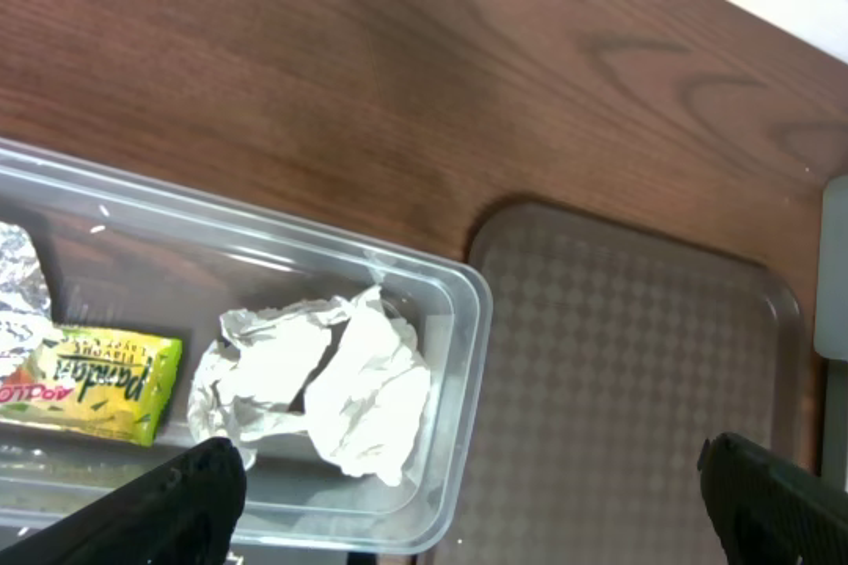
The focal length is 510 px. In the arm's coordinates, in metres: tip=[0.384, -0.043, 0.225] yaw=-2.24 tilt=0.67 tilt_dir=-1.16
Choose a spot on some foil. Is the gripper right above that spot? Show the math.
Foil: at (5, 292)
Spot straight below the gripper: (339, 386)
Error right in the picture ~ -0.160 m
Error up in the picture ~ 0.046 m
Picture right, in the arm's axes = (cos(yaw), sin(yaw)) = (cos(-2.24), sin(-2.24)) = (-0.620, -0.784)
Picture up, in the arm's axes = (-sin(yaw), cos(yaw)) = (0.784, -0.620)
Move = error right * picture right + error up * picture up = -0.160 * (-0.620, -0.784) + 0.046 * (0.784, -0.620) = (0.135, 0.097) m
Target = tip + move = (0.384, -0.043) + (0.135, 0.097) = (0.519, 0.054) m
Length of the move = sqrt(0.135**2 + 0.097**2) = 0.166 m
Lined up (within 0.02 m)? 0.166 >= 0.02, so no
